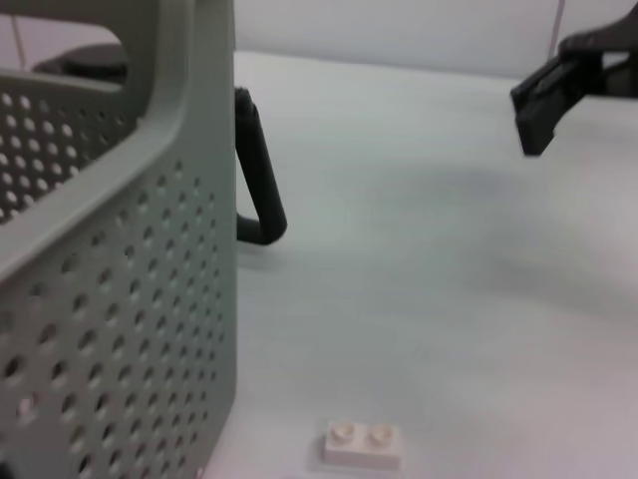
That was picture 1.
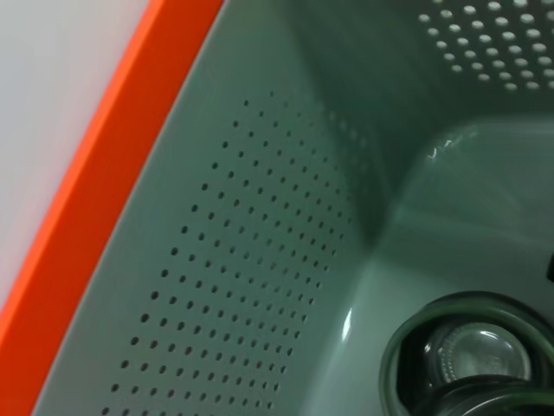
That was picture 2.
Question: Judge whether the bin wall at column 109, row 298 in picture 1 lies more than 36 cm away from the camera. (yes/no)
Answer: No

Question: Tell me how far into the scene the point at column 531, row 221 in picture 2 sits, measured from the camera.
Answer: 26.8 cm

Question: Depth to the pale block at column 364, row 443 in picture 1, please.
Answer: 25.3 cm

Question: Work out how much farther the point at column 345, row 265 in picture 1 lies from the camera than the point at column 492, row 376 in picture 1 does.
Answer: 7.6 cm

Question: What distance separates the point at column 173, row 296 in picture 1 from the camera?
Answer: 18.1 cm

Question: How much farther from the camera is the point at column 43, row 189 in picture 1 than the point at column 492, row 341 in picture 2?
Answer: 4.2 cm

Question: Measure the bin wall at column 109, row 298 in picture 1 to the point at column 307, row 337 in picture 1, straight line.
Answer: 18.3 cm

